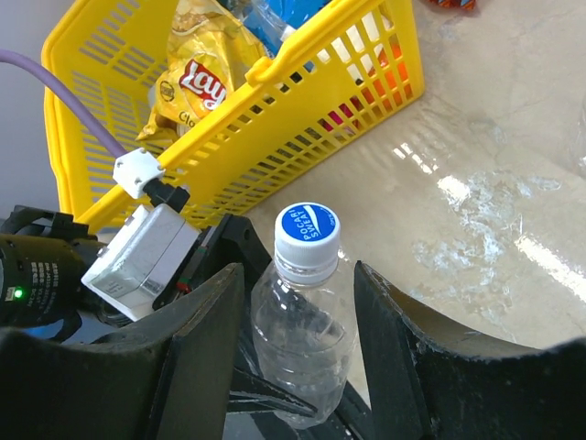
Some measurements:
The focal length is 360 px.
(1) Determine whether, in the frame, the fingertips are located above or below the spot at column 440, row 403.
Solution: above
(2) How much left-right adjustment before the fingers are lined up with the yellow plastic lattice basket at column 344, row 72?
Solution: 0.044 meters right
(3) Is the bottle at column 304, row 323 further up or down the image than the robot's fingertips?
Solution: down
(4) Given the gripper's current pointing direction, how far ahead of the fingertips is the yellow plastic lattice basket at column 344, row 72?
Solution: roughly 0.257 meters
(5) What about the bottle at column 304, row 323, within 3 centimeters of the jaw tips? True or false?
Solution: false
